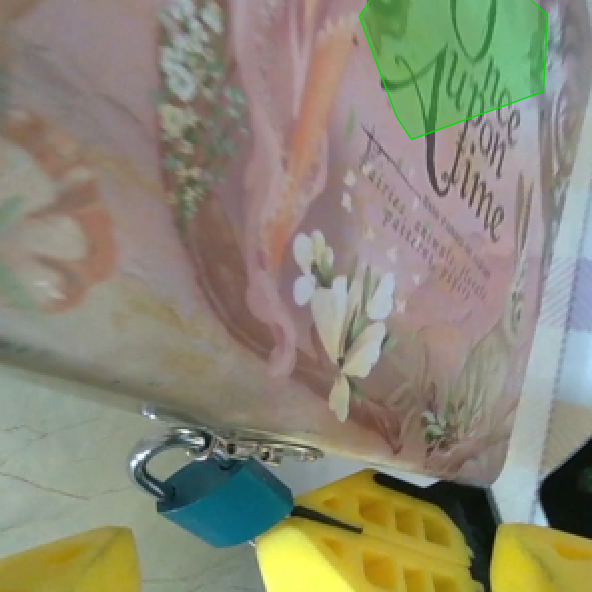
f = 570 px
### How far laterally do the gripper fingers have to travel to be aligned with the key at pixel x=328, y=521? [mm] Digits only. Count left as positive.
-4

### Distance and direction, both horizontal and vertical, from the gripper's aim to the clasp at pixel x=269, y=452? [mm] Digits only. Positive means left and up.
+8, +9

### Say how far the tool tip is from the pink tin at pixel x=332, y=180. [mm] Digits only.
63

